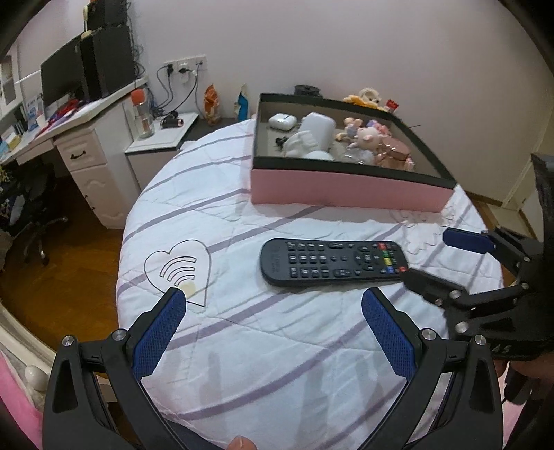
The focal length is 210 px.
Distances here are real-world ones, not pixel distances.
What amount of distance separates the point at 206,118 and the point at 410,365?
1223mm

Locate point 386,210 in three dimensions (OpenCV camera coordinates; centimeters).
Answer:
(14.3, -2.1, 24.0)

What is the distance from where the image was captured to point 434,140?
112.4 centimetres

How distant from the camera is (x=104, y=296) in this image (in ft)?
2.60

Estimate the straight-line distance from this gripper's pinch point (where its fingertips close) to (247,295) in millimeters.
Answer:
43

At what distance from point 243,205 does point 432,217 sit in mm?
257

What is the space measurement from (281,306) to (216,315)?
5.1 centimetres

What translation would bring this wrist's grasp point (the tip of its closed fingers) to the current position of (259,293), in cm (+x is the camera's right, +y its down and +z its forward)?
(-1.0, 1.8, 3.6)

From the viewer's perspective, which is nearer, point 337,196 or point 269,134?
point 337,196

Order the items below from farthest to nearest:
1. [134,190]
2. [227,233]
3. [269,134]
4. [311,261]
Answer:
[134,190] > [269,134] > [227,233] > [311,261]

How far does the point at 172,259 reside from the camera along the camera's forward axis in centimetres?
17.8

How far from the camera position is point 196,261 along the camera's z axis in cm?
17.9

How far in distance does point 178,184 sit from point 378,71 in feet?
4.05

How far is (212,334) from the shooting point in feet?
0.47

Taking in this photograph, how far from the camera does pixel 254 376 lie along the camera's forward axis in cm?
12.4

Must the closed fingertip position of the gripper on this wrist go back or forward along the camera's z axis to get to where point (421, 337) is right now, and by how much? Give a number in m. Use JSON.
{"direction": "back", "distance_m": 0.070}

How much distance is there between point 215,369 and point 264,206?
0.543ft

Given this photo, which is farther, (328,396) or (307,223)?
(307,223)

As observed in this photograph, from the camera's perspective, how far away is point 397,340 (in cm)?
6.7

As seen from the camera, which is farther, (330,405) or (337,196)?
(337,196)

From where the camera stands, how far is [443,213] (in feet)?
0.81

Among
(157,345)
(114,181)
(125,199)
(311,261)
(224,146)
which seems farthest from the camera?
(125,199)

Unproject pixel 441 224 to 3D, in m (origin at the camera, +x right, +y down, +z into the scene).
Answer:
(0.240, -0.004, 0.232)

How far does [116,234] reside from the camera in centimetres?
103.0

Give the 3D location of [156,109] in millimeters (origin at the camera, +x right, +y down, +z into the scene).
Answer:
(-671, -688, 975)

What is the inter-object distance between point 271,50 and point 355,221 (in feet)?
3.47

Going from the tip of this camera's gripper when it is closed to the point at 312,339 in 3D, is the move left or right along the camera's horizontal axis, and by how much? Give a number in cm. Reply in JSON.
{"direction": "right", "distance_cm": 3.1}
